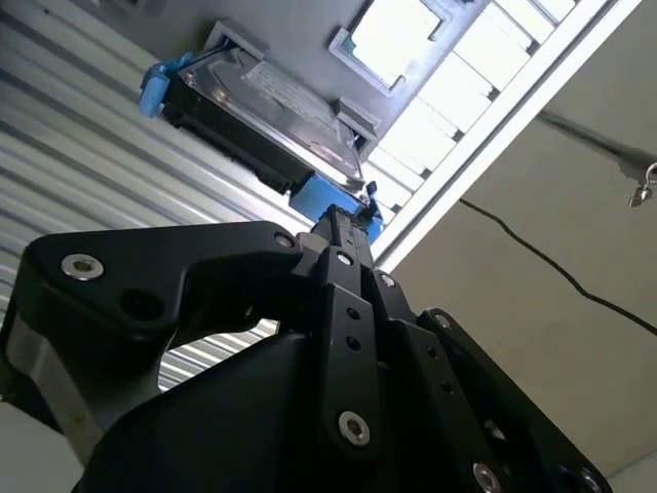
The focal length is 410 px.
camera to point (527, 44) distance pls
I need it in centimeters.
Around 29.3 cm.
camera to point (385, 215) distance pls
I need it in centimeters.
Around 36.5 cm.
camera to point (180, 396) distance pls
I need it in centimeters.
Around 6.5 cm.
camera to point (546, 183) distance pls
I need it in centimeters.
Around 115.9 cm.
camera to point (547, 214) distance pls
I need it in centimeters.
Around 121.6 cm.
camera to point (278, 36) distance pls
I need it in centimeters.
Around 28.1 cm.
